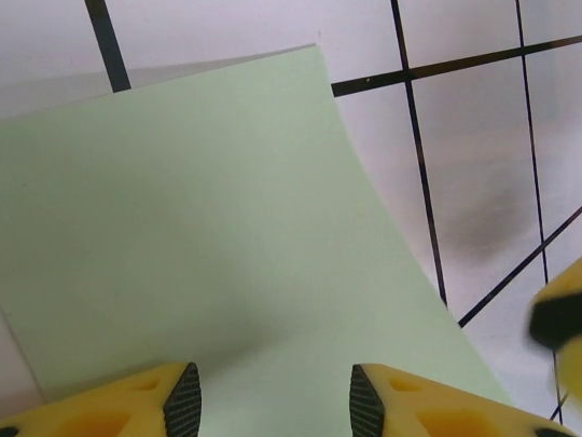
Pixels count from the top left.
### Less than 25 centimetres between the lens and the surface at x=318, y=275? True or false?
true

### Less than 4 centimetres between the lens and the surface at x=226, y=193? True or false?
false

### Less than 20 centimetres between the lens and the paper @ x=195, y=214? True or false?
true

### Less than 8 centimetres between the lens and the surface at x=259, y=167? True or false?
false

### Less than 4 centimetres between the lens and the surface at x=81, y=205? True or false?
false

### Less than 8 centimetres between the lens and the surface at x=484, y=110? True or false?
false

